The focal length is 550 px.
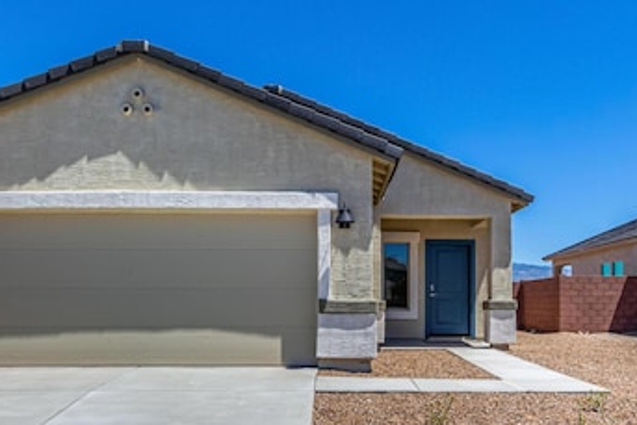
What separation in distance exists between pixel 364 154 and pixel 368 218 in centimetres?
102

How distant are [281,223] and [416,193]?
15.4 ft

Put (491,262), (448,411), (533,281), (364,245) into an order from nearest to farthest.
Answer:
(448,411) → (364,245) → (491,262) → (533,281)

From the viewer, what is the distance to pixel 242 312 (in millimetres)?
8769

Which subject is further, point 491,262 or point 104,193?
point 491,262

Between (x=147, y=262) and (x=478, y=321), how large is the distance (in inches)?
320

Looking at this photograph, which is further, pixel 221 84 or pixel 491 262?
pixel 491 262

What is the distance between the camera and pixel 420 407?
610cm

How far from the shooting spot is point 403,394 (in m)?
6.76

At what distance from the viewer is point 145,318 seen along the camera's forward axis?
881 centimetres

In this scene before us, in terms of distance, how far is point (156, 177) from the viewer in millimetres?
8914

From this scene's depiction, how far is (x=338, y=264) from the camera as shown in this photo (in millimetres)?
8658

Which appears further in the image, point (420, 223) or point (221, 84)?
point (420, 223)

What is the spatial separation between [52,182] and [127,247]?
4.88 feet

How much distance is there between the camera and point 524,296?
19821 millimetres

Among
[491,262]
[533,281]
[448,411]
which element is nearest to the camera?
[448,411]

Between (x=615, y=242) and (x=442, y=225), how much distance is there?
40.6 ft

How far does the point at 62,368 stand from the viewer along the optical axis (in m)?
8.64

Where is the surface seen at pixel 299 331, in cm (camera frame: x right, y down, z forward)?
(-29, 193, 874)

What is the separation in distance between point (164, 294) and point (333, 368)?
294 cm

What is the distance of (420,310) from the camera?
13.5 metres

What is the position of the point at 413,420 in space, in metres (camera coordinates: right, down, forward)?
(1.01, 2.21, 5.60)

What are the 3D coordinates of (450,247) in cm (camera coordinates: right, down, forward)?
(334, 92, 1375)
